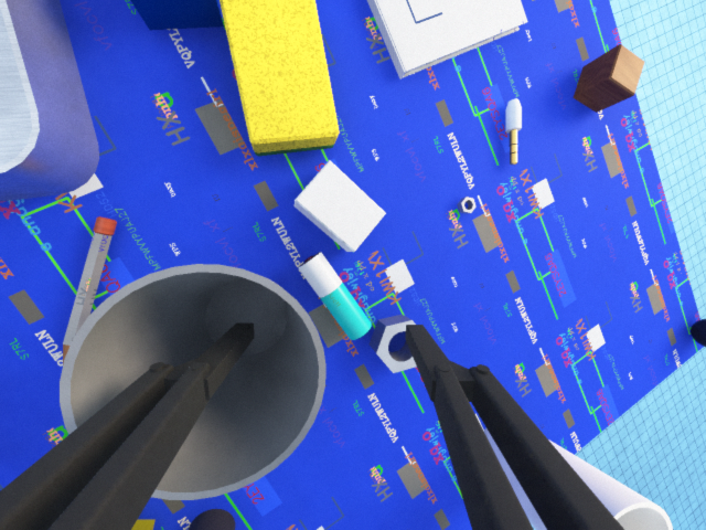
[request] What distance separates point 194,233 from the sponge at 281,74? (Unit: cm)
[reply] approximately 12.3 centimeters
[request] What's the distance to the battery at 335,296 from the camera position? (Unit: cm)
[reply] approximately 19.5 centimeters
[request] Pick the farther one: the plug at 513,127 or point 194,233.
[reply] the plug at 513,127
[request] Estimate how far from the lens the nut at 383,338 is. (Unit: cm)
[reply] approximately 20.7 centimeters
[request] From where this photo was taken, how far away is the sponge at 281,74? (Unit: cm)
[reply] approximately 17.4 centimeters
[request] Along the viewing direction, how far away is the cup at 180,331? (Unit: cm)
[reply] approximately 15.9 centimeters
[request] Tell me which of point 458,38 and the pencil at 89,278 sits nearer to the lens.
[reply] the pencil at 89,278
